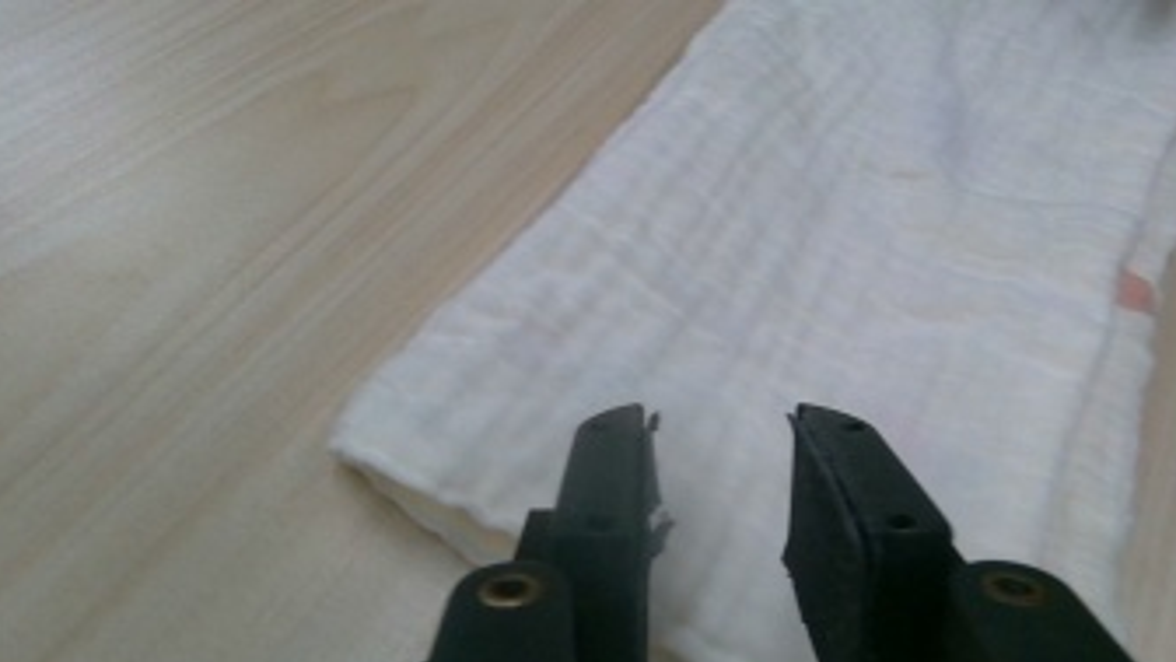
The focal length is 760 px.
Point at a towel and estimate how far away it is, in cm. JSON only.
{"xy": [866, 229], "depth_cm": 19.5}
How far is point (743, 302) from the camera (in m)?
0.18
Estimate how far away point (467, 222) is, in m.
0.18
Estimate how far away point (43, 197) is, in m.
0.16
